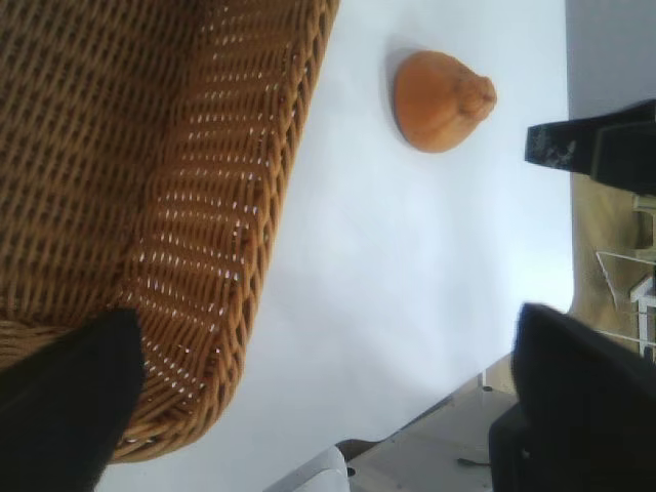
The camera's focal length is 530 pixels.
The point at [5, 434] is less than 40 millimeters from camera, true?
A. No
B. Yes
A.

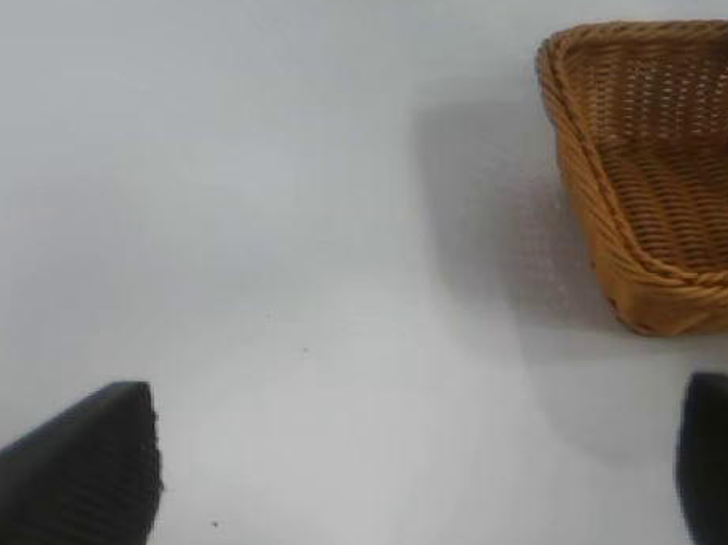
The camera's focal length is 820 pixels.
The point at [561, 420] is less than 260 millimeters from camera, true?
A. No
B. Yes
A.

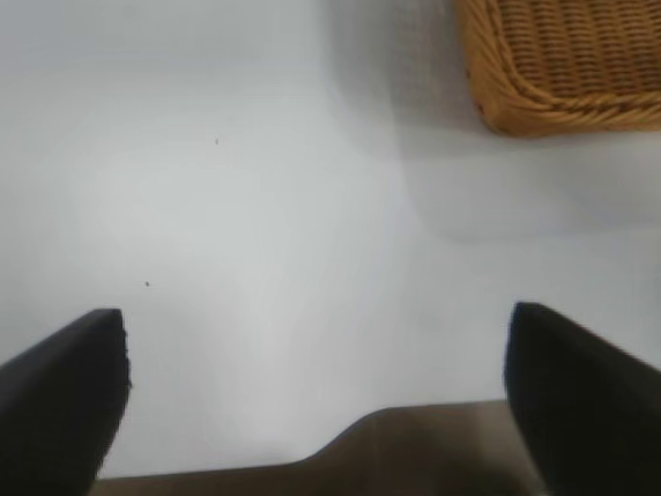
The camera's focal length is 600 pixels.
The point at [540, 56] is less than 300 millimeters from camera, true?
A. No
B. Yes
A.

